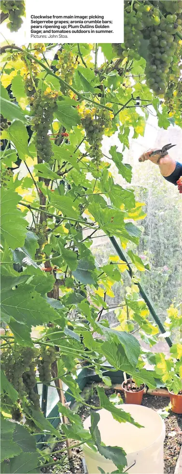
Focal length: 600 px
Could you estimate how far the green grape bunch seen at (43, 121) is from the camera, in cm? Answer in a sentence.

From where the picture was taken, the green grape bunch seen at (43, 121) is about 165.6 cm away.

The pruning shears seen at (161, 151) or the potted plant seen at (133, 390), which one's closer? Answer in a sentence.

Of the potted plant seen at (133, 390) and the pruning shears seen at (161, 151), the one in front from the camera's view is the pruning shears.

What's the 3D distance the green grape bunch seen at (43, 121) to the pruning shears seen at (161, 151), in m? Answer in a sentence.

Measured in 3D, the distance from the green grape bunch seen at (43, 121) to the pruning shears seen at (161, 151) is 1.219 m.

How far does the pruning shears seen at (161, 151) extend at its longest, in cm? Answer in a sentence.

The true length of the pruning shears seen at (161, 151), not its pixel size, is 18.5 cm.

